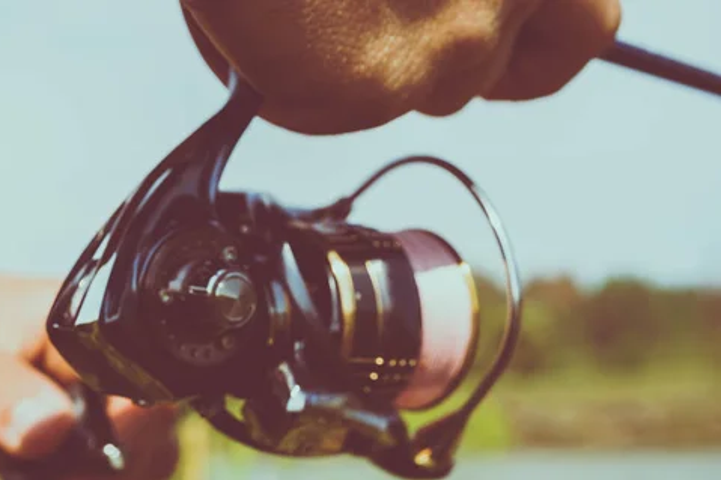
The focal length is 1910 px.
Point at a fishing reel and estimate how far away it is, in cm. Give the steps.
Pixel: (268, 319)
Edges: (56, 306), (517, 337)
Size in the image = √((517 − 56)² + (337 − 306)²) = 462 px
Real size ≈ 12.5 cm
Depth = focal length × real size ÷ size in the image = 1910 × 12.5 ÷ 462 = 51.7 cm
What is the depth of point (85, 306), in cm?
50.1
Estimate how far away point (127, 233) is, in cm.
50.0
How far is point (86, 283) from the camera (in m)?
0.503
